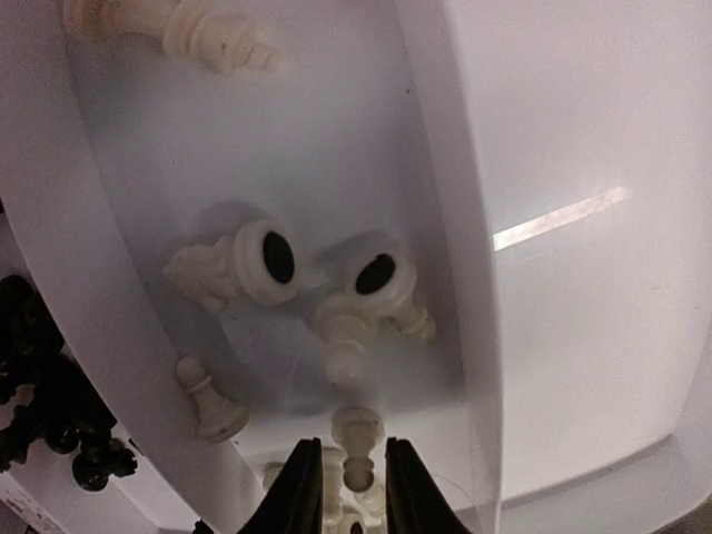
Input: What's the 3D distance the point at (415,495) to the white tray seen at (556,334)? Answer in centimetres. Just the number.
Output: 6.2
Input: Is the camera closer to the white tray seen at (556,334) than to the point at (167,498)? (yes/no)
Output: Yes
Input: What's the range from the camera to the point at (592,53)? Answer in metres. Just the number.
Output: 0.068
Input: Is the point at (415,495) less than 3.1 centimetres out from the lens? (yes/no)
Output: No
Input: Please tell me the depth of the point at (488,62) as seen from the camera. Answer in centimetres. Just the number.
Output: 7.0
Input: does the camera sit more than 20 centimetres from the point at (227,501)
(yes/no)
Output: No
